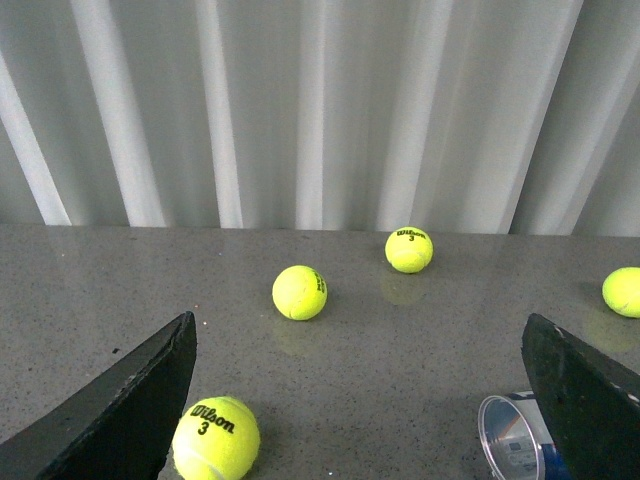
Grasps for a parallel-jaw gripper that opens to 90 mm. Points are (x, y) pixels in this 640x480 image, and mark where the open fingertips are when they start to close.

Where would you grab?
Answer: [[268, 288], [331, 303]]

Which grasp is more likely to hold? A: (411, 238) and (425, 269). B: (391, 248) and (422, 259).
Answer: A

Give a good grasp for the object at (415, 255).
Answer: [[380, 247], [435, 254]]

